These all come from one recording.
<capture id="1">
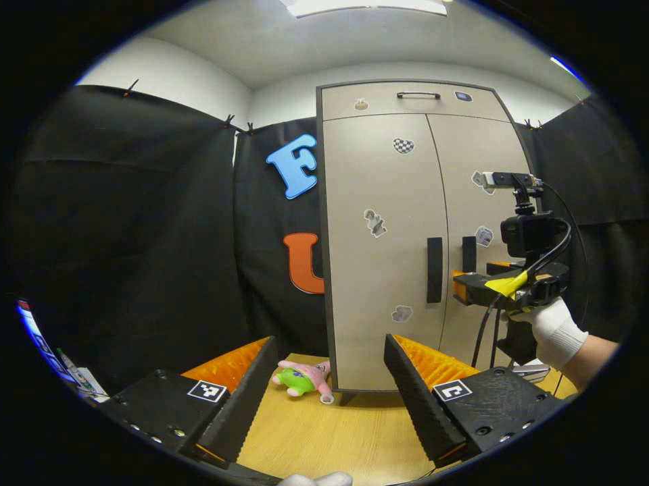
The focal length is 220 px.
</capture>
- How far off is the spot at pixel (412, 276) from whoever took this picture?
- 17.1 inches
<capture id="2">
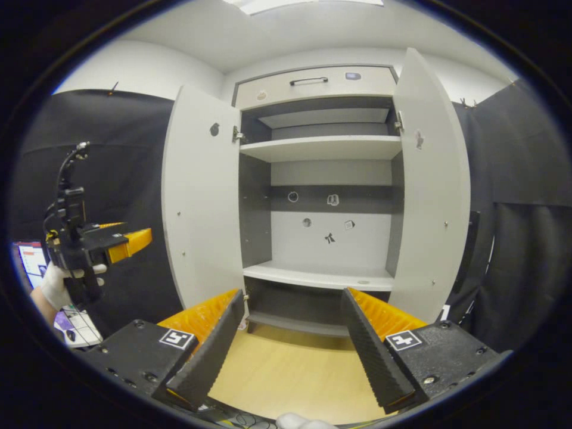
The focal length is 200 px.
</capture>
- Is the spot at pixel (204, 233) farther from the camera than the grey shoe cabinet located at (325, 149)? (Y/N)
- N
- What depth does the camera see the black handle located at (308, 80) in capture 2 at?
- 17.7 inches
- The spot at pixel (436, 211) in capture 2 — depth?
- 8.7 inches
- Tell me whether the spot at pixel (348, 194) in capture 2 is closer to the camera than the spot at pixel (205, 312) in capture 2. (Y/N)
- N
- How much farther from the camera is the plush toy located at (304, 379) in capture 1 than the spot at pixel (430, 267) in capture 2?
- 15.2 inches
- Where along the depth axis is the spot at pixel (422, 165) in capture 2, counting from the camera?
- 10.6 inches
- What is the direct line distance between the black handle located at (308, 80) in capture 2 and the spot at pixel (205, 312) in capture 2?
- 25.9 inches
